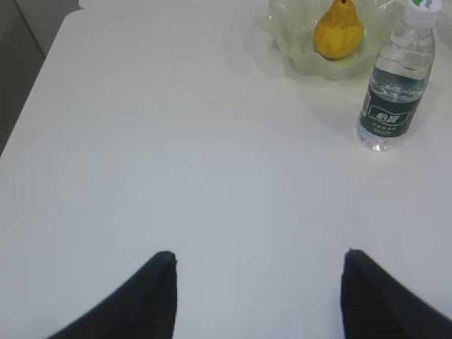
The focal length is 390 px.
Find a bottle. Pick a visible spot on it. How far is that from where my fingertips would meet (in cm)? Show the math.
Where the fingertips would meet: at (259, 278), depth ≈ 12.0 cm
Bottle: at (401, 71), depth ≈ 40.0 cm
Forward = object depth − fingertip depth = 40.0 − 12.0 = 28.0 cm
Right of the fingertips ≈ 15.1 cm
Down from the fingertips ≈ -13.9 cm
Distance = √(forward² + right² + down²) = √(28.0² + 15.1² + (-13.9)²) = 34.7 cm
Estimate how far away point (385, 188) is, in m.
0.451
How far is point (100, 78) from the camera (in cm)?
57.1
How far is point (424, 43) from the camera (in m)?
0.386
